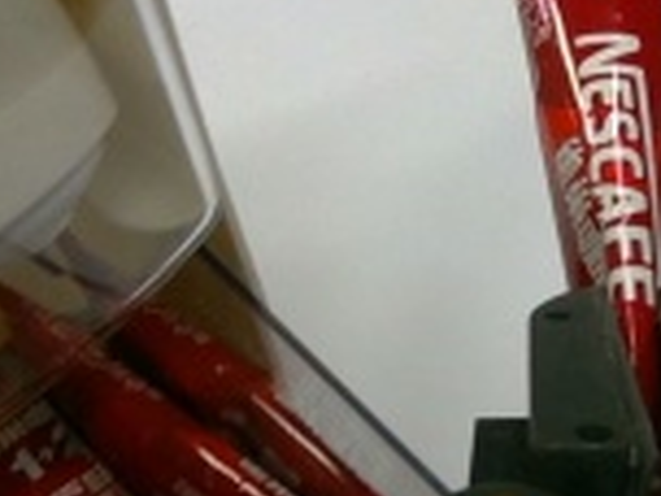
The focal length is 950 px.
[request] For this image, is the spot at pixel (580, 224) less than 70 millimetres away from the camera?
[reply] No
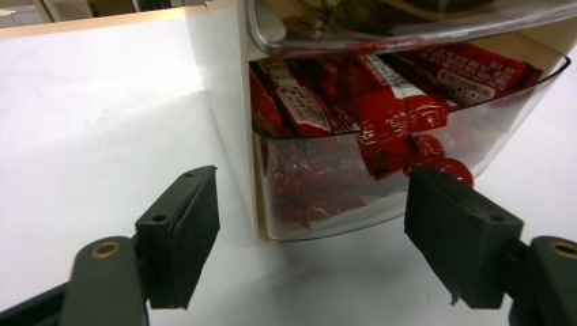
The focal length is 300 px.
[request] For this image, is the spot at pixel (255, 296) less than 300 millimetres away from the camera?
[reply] Yes
